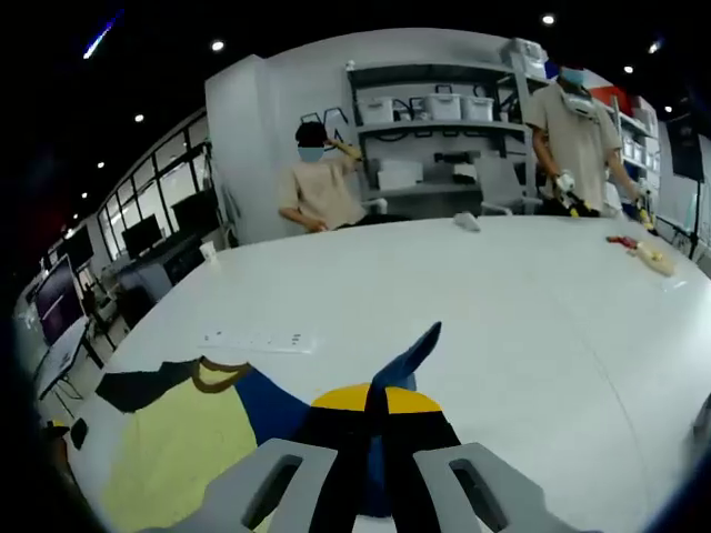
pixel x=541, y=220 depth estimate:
0.675m
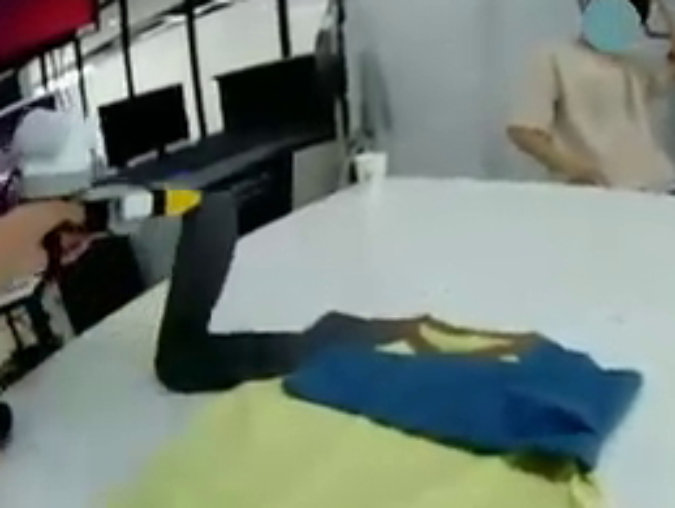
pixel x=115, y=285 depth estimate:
2.818m
